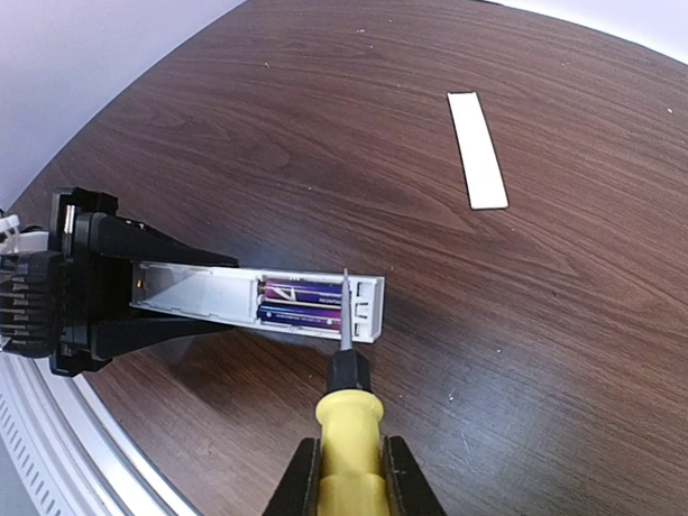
How far from the yellow-handled screwdriver seen at (348, 433) is pixel (529, 130)? -> 32 cm.
Of pixel (421, 390) and the yellow-handled screwdriver seen at (348, 433), which one is farther from the camera? -> Pixel (421, 390).
Checking: how far is pixel (453, 471) from my camera right now? -> 19 cm.
I'm trying to figure out if pixel (485, 206) or pixel (503, 326) is closer to the camera. Which? -> Pixel (503, 326).
Measure the straight-line distance from pixel (503, 326) to pixel (421, 390). -> 7 cm.
what depth is pixel (529, 130) at -> 31 cm.
State how much farther from the camera pixel (375, 269) is than pixel (72, 201). -> 10 cm.
What's the spatial distance between pixel (375, 269) and pixel (72, 201)? -> 20 cm.
